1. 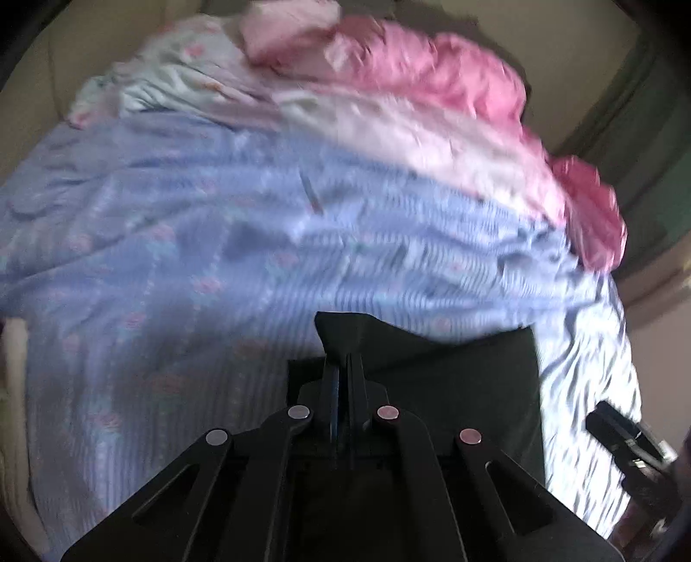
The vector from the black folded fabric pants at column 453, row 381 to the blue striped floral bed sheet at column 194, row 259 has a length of 0.215 m.
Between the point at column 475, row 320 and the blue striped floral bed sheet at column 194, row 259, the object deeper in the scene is the point at column 475, row 320.
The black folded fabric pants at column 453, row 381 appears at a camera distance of 0.174 m.
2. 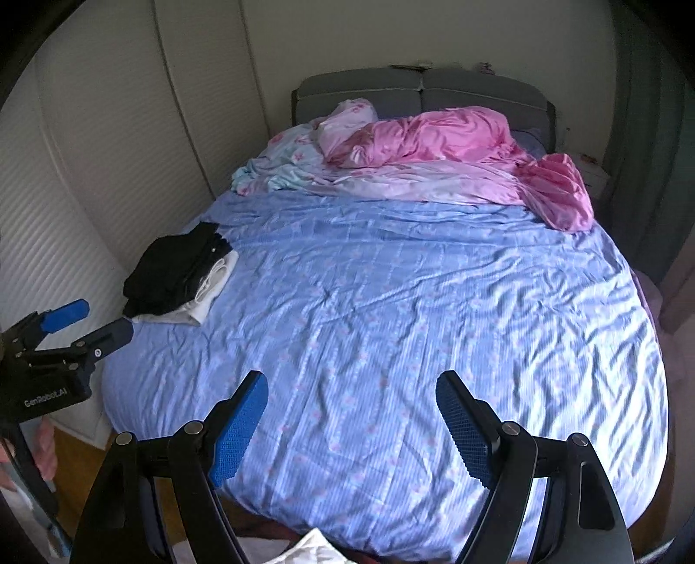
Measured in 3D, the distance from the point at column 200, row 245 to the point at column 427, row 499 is 0.736 m.
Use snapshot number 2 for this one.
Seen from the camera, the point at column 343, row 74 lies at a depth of 1.388 m.
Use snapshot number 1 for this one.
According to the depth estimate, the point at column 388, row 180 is 0.270 m from the camera.
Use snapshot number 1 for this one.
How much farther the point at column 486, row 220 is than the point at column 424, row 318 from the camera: 0.088 m.
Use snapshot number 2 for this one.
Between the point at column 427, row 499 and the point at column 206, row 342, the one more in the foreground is the point at column 427, row 499.
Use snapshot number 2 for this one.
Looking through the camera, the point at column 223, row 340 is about 0.549 m away.
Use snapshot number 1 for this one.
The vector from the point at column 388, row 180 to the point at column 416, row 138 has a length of 0.091 m.
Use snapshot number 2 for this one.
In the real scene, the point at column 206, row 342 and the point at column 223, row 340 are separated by 0.054 m, point to point.
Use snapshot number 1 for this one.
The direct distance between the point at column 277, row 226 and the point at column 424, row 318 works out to 0.147 m.
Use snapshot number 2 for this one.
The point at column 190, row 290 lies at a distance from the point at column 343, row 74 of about 1.802 m.
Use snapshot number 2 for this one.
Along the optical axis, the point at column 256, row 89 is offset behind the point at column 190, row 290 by 1.122 m.
